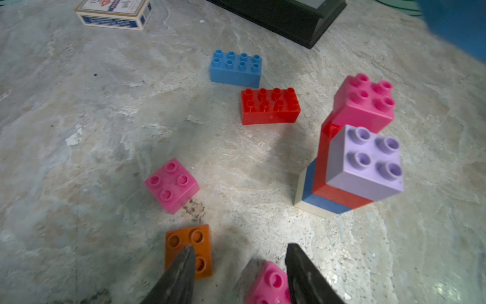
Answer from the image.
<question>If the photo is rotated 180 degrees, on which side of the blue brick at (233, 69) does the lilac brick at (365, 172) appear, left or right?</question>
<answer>Left</answer>
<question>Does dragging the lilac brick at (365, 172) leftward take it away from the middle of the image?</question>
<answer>No</answer>
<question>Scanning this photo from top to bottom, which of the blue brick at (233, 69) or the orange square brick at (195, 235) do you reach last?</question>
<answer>The orange square brick</answer>
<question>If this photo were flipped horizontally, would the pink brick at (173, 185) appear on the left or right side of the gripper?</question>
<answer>Right</answer>
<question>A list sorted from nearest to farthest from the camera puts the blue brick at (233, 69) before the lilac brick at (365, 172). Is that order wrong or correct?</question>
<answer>Wrong</answer>
